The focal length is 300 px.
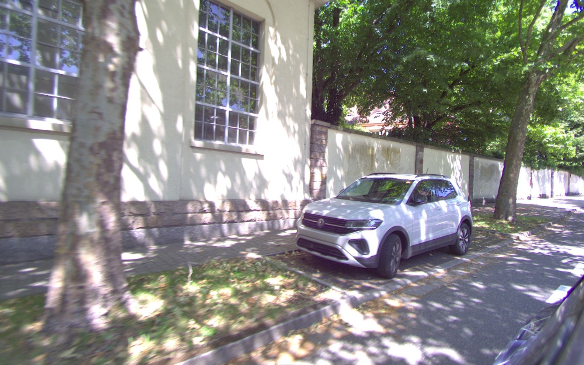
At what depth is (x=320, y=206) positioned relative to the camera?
506 centimetres

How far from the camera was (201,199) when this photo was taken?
661 centimetres

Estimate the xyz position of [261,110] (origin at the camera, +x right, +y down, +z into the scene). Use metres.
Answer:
(-0.68, -1.69, 7.77)

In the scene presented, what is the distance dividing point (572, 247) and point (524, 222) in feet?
9.59

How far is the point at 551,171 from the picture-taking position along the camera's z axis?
992 inches

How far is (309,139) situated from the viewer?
29.1 feet

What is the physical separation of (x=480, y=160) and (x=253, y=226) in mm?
14914

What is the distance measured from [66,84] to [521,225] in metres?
12.1

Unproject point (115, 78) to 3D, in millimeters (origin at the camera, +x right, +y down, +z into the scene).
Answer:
(-1587, -888, 2772)

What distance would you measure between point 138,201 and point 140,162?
0.72 meters

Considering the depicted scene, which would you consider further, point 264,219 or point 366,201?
point 264,219

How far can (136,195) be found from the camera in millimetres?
5752

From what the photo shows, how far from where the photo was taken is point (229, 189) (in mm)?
7129

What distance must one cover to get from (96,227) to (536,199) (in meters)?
25.9

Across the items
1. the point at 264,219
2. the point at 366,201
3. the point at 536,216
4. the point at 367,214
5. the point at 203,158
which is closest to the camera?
the point at 367,214

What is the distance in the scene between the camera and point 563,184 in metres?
27.5

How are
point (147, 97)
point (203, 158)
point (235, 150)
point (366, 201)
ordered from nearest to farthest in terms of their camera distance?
1. point (366, 201)
2. point (147, 97)
3. point (203, 158)
4. point (235, 150)

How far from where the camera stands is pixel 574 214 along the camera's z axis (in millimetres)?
13658

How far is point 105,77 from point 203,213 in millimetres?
4178

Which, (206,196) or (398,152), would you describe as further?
(398,152)

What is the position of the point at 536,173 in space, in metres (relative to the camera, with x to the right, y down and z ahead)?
(18.89, -0.39, 22.97)

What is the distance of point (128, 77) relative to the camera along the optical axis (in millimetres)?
2878

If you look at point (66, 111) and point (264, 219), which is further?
point (264, 219)
